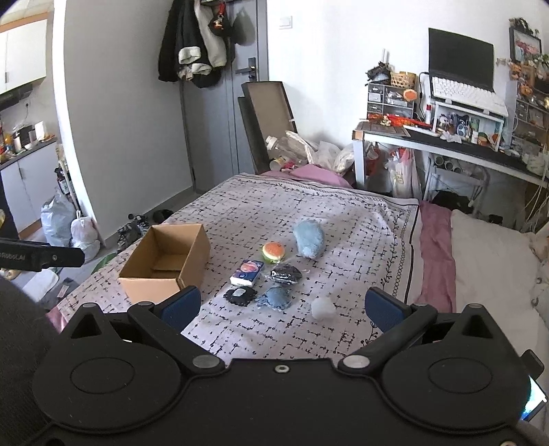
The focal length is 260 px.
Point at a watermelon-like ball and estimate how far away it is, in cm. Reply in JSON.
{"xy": [273, 252], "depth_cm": 60.1}
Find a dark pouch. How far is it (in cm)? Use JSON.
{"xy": [285, 275], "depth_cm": 51.8}
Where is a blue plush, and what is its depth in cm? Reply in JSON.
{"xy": [308, 238], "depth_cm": 58.7}
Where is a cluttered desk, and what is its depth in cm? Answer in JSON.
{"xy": [446, 137], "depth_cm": 81.5}
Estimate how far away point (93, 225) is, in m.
1.367
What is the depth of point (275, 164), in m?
1.236
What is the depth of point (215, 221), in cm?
80.0
